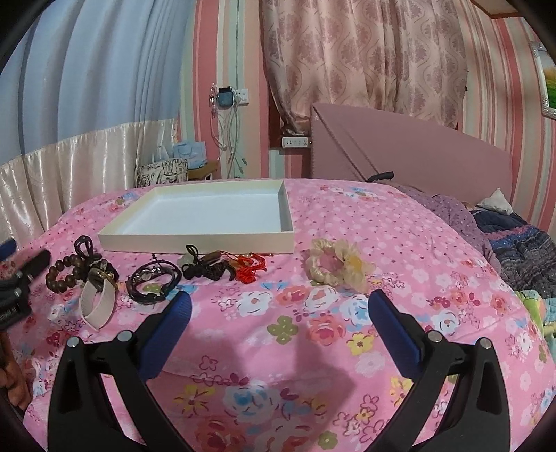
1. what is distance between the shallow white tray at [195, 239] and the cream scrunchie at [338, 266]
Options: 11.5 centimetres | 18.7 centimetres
18.7 centimetres
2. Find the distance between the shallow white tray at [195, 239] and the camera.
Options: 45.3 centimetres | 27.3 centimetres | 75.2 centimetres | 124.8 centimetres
27.3 centimetres
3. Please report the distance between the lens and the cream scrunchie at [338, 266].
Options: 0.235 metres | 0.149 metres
0.235 metres
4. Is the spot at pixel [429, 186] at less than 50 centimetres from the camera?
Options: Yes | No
No
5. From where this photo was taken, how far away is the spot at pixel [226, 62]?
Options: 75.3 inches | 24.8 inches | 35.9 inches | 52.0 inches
35.9 inches
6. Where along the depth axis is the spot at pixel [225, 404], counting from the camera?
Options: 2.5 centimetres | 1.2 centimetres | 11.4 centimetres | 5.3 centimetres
11.4 centimetres
